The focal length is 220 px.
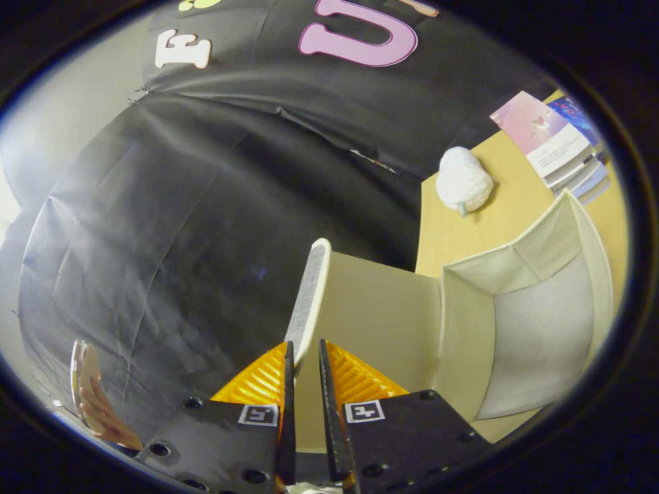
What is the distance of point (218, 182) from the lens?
549 millimetres

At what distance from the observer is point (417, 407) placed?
0.181ft

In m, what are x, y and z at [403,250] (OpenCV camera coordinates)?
(0.235, 0.012, 0.690)

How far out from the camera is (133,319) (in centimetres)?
36.2

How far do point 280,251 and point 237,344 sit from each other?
11.40 inches

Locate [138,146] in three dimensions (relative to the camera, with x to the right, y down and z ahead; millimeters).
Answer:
(-631, -411, 479)

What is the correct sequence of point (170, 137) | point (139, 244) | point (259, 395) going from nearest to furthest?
1. point (259, 395)
2. point (139, 244)
3. point (170, 137)

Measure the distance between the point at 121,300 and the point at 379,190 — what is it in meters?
0.83

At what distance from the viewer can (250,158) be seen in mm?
595

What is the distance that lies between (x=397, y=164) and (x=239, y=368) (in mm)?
875

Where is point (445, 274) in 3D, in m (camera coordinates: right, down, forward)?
(0.135, 0.034, 0.235)

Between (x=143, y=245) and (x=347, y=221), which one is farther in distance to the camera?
(x=347, y=221)

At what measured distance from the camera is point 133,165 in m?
0.46

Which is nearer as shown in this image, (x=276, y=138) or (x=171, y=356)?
(x=171, y=356)

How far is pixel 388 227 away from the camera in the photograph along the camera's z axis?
0.69m

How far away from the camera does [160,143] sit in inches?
19.99

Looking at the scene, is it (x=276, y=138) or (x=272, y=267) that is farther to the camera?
(x=276, y=138)

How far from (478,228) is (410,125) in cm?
43.1

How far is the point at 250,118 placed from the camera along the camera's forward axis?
608 mm

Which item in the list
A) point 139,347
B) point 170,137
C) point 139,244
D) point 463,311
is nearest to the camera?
point 463,311

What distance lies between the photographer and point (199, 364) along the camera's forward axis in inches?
15.71

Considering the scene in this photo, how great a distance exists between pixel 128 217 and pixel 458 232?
85.0cm

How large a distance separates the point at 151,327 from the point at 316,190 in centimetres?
62.0
